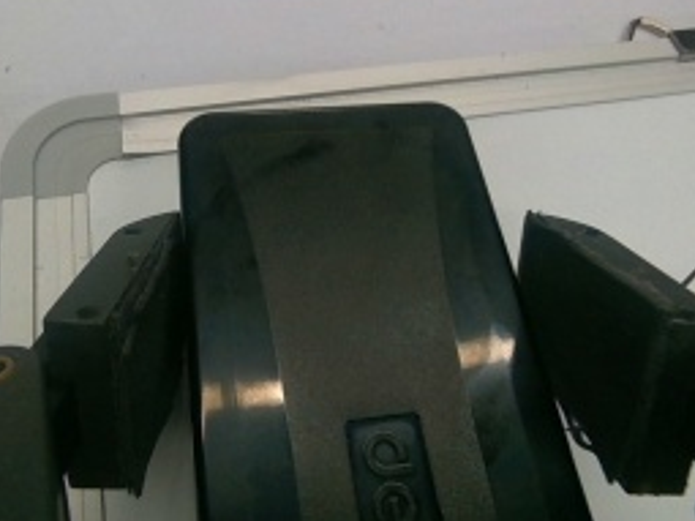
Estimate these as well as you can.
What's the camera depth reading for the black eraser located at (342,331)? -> Around 7.8 cm.
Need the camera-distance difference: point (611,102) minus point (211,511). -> Around 8.1 cm.
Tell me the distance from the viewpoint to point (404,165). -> Around 8.9 cm.
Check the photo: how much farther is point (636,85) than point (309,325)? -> Around 7.4 cm.
